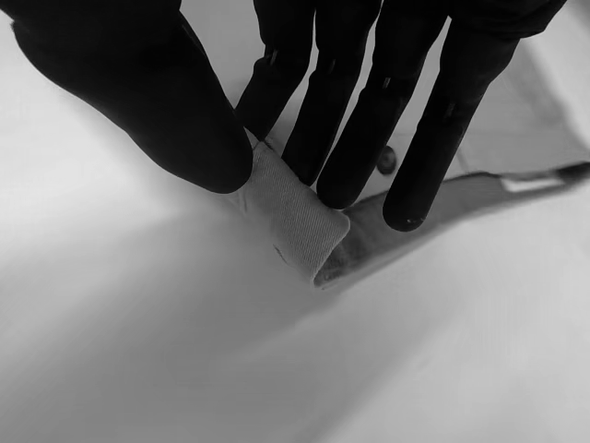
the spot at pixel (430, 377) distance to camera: 276 mm
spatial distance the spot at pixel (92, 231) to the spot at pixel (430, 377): 268 mm
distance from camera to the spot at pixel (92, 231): 247 mm
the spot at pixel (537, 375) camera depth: 296 mm
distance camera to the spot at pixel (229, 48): 300 mm
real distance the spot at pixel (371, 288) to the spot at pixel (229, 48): 226 mm
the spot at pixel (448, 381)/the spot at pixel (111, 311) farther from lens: The spot at pixel (448, 381)
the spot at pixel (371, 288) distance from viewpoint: 283 mm
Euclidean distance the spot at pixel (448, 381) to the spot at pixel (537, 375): 84 mm
